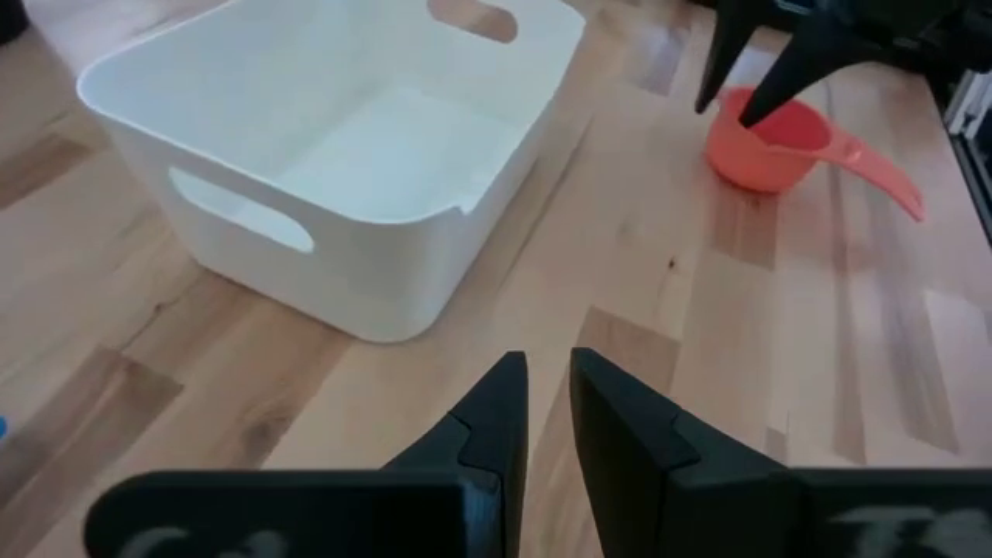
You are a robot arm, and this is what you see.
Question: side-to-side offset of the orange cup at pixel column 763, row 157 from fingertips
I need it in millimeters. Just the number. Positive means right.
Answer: 157

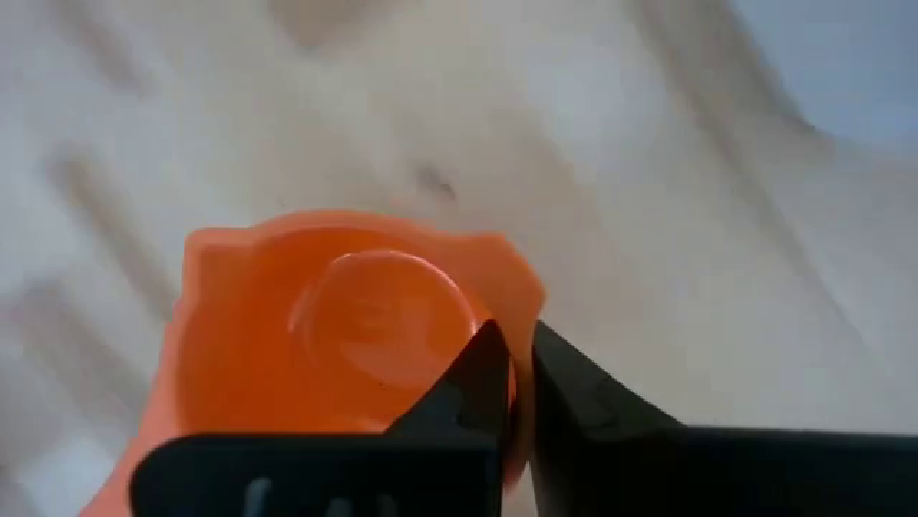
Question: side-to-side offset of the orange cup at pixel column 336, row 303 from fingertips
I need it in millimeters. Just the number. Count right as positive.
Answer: -46

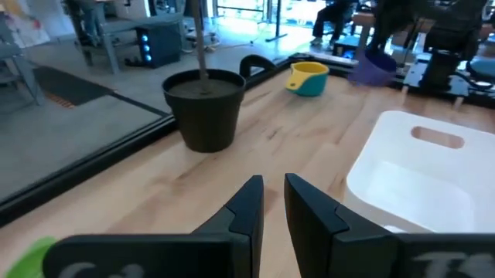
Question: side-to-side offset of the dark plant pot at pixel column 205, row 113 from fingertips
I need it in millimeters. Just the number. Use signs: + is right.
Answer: -71

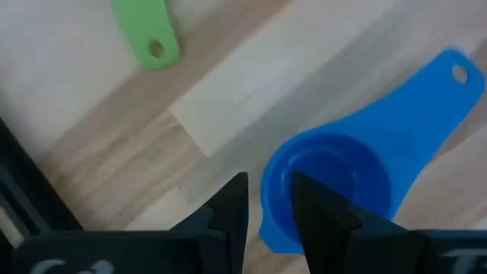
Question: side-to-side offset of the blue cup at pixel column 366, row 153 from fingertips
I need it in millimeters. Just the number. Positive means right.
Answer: 47

